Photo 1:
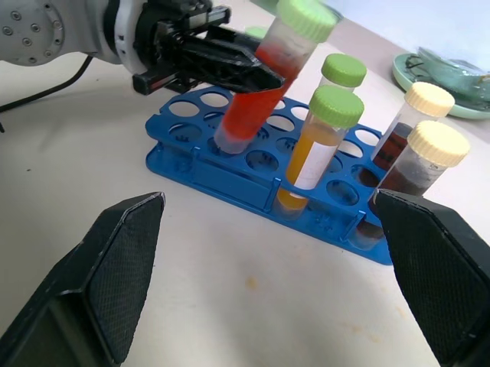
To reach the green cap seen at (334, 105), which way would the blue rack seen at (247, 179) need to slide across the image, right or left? Right
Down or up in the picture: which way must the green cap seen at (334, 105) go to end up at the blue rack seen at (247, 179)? Down
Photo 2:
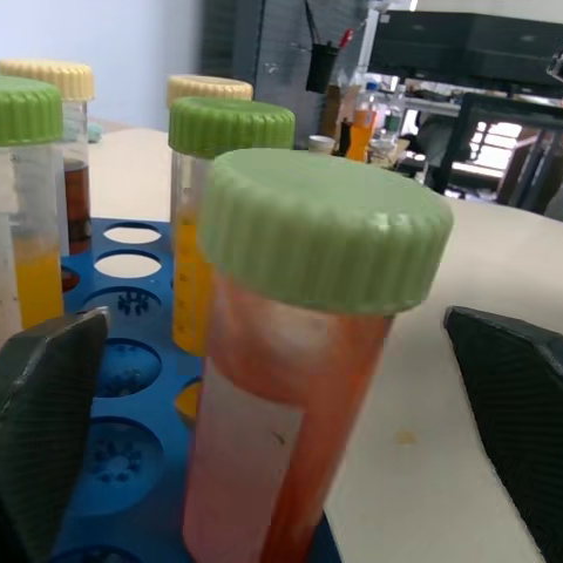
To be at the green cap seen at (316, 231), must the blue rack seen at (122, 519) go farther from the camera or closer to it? Closer
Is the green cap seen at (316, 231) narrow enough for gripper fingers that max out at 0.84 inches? No
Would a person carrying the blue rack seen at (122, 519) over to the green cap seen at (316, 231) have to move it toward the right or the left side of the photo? Right
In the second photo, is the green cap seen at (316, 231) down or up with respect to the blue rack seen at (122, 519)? Up
